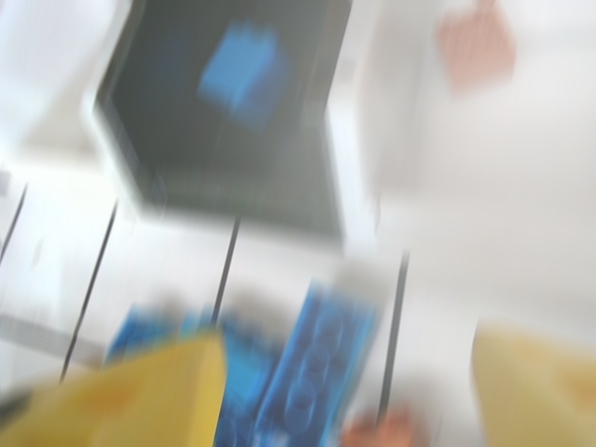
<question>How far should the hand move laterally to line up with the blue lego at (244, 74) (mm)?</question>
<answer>52 mm to the left</answer>
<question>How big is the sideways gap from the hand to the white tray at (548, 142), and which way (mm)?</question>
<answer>95 mm to the right</answer>
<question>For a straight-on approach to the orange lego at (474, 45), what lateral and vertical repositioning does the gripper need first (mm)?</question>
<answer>62 mm to the right, then 50 mm up</answer>
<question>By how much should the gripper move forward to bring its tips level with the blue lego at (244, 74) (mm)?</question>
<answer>164 mm</answer>
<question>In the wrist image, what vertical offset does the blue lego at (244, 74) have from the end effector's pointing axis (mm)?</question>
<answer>33 mm up</answer>
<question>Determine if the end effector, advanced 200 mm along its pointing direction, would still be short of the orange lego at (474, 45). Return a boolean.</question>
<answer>False</answer>
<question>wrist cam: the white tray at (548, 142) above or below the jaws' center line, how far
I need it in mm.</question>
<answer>11 mm up</answer>
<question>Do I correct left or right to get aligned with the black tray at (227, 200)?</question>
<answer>Left</answer>
